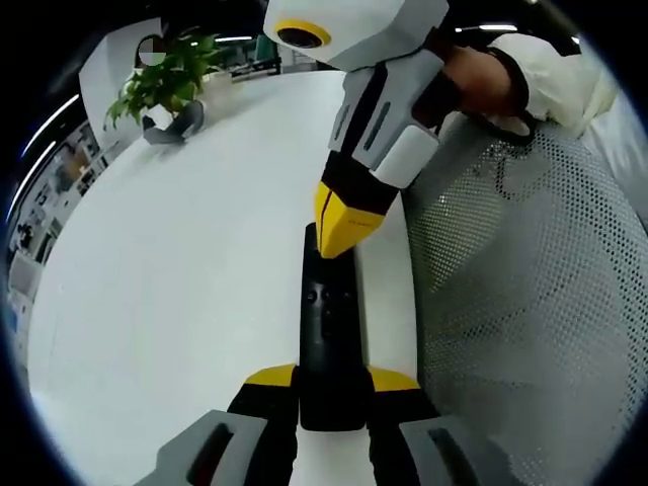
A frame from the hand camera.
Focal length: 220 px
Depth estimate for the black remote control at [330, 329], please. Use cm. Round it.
13
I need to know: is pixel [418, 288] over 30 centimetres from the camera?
no
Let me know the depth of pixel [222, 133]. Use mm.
351
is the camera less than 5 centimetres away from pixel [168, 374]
no
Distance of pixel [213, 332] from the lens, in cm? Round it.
14
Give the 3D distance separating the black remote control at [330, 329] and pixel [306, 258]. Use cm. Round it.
6
